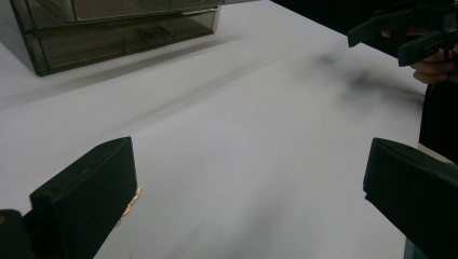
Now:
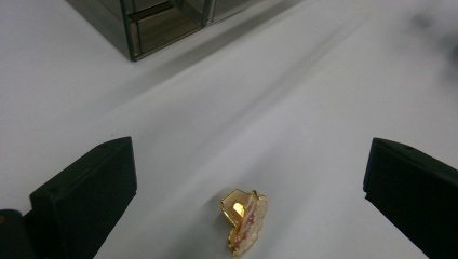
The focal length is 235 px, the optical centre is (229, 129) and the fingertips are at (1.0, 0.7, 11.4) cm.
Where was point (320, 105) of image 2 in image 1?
[222, 115]
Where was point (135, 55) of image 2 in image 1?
[41, 70]
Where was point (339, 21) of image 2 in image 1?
[255, 57]
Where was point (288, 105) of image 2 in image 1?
[190, 114]
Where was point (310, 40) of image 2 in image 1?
[225, 68]
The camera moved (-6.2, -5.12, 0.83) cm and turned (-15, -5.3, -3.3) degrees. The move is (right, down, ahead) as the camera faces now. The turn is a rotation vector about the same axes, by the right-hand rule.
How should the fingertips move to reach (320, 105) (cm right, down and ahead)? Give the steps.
In image 1: (222, 115)
Lens distortion: small
With the camera's turn undone = (222, 115) rotated by (15, 5.3, 3.3) degrees = (247, 51)
Disparity in x = 247 - 320 = -73 px
Pixels from centre = 247 - 229 = 18 px
Depth = (focal length * move right - pixels from centre * move ahead) / disparity = (235 * (-6.2) - 18 * 0.83) / (-73) = (-1457 - 14.94) / (-73) = -1471.94 / (-73) = 20.2 cm
Right of the camera = (x - centre x) * depth / focal length = (320 - 229) * 20.2 / 235 = 7.8 cm
Down from the camera = (y - centre y) * depth / focal length = (105 - 129) * 20.2 / 235 = -2.1 cm
From the fingertips = (right, down, depth) - fingertips = (7.8, -2.1, 20.2) - (1.0, 0.7, 11.4) = (6.8, -2.8, 8.8) cm
Between the fingers? no
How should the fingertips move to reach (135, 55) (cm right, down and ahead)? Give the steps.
In image 1: (41, 70)
Lens distortion: small
With the camera's turn undone = (41, 70) rotated by (15, 5.3, 3.3) degrees = (62, -6)
Disparity in x = 62 - 135 = -73 px
Pixels from centre = 62 - 229 = -167 px
Depth = (focal length * move right - pixels from centre * move ahead) / disparity = (235 * (-6.2) - (-167) * 0.83) / (-73) = (-1457 - (-138.61)) / (-73) = -1318.39 / (-73) = 18.1 cm
Right of the camera = (x - centre x) * depth / focal length = (135 - 229) * 18.1 / 235 = -7.2 cm
Down from the camera = (y - centre y) * depth / focal length = (55 - 129) * 18.1 / 235 = -5.7 cm
From the fingertips = (right, down, depth) - fingertips = (-7.2, -5.7, 18.1) - (1.0, 0.7, 11.4) = (-8.2, -6.4, 6.7) cm
Between the fingers? no
